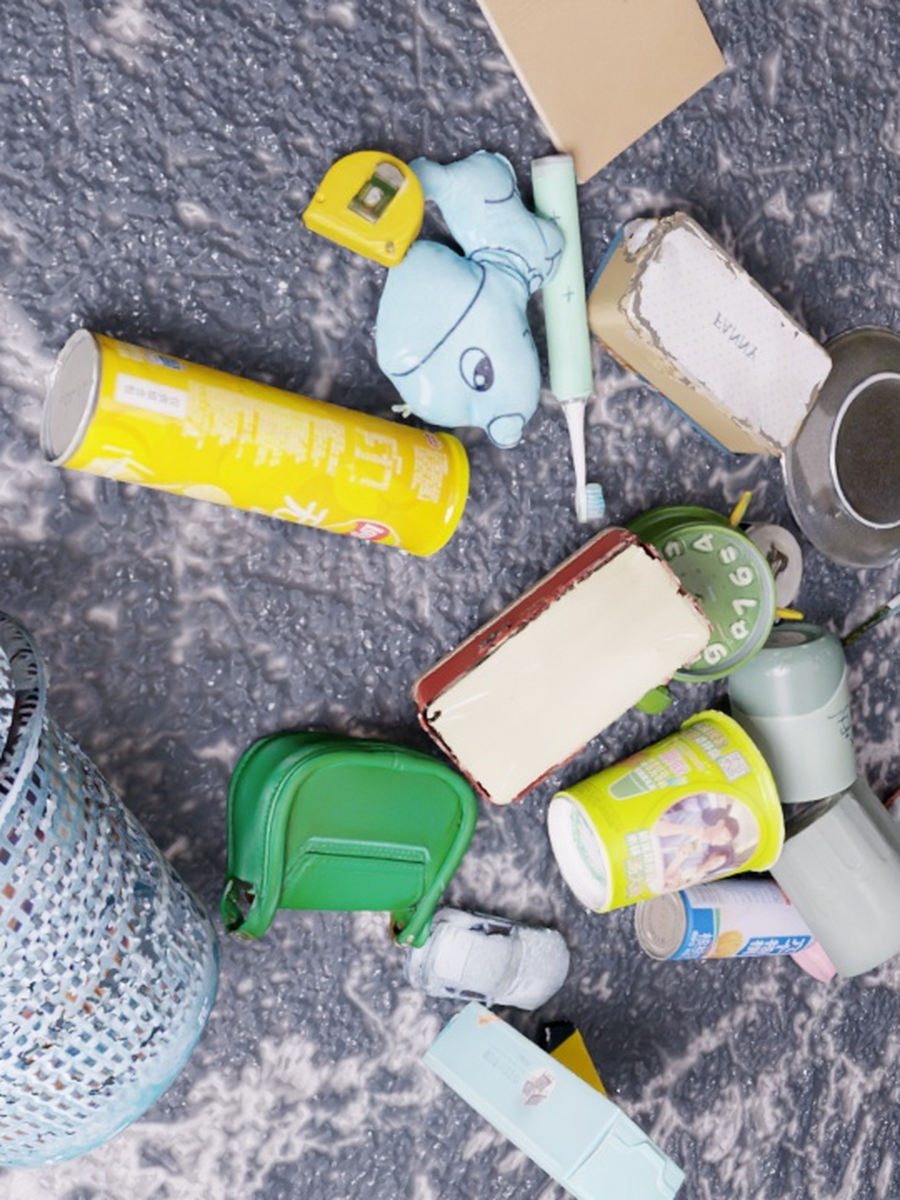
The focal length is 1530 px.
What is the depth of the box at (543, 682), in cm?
89.9
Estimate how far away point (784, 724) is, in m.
1.028
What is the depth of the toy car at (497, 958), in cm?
95.6
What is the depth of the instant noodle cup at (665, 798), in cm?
98.5
